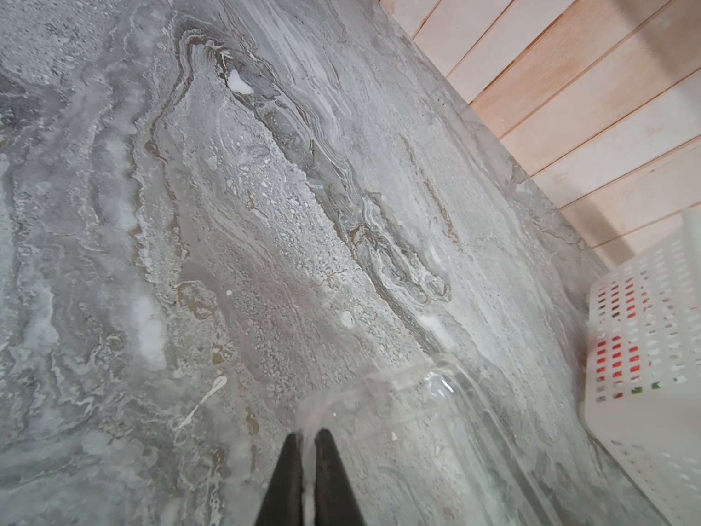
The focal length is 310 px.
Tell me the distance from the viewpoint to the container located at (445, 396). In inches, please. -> Around 8.7 inches.
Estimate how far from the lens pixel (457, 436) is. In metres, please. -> It's roughly 0.214 metres from the lens.
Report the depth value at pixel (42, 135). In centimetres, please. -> It's about 13.5 centimetres away.
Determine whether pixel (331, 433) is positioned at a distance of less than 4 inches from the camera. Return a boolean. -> False
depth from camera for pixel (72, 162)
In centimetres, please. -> Pixel (72, 162) sits about 13.9 centimetres away.
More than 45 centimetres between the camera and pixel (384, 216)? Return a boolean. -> False
